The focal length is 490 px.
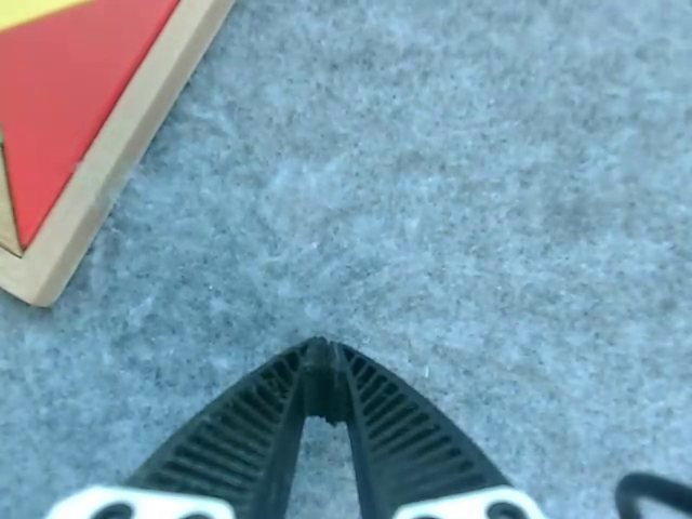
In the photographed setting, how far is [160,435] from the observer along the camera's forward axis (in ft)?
0.449

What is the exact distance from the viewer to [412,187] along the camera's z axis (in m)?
0.141

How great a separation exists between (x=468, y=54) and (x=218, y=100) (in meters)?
0.077

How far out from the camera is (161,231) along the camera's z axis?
0.145m

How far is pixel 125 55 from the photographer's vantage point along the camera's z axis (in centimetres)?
14.6

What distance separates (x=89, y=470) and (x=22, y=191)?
3.22 inches

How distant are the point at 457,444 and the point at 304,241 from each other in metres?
0.073

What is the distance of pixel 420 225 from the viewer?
0.139 meters

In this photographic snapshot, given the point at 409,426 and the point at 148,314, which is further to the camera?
the point at 148,314

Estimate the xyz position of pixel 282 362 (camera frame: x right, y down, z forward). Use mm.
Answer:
(-18, 24, 115)

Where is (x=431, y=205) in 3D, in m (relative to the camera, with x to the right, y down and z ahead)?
(0.021, -0.016, 0.140)

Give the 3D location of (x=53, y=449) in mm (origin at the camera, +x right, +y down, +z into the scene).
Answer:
(-86, 54, 138)

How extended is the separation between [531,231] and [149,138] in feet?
0.381

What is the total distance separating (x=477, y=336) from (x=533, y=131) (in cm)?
6.1

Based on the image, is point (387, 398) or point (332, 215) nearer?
point (387, 398)

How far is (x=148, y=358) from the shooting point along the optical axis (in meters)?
0.140

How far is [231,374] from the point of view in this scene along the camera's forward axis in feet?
0.450

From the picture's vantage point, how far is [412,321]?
0.135 m

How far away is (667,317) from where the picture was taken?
0.131 meters

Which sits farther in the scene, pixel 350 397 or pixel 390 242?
pixel 390 242
